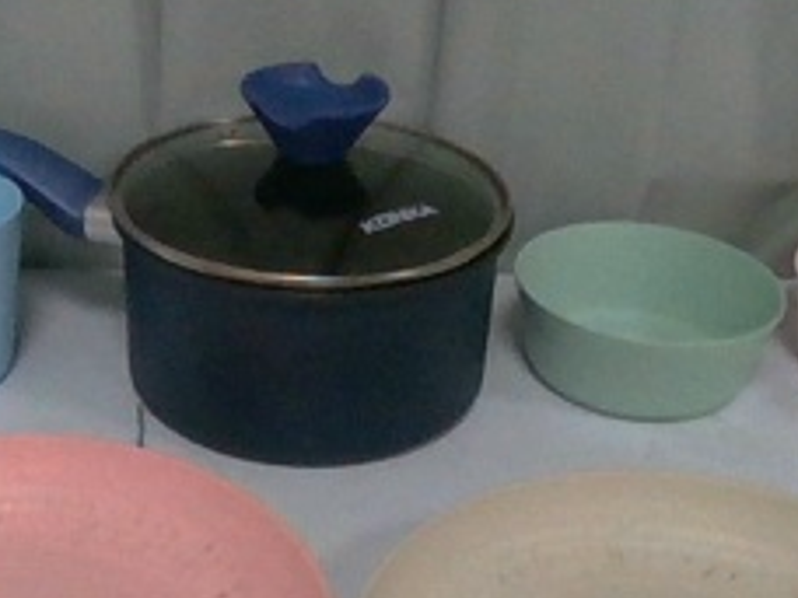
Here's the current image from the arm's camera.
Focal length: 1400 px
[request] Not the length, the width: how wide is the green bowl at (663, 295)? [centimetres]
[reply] 11.0 cm
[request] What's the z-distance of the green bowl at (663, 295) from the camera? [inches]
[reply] 26.4 in
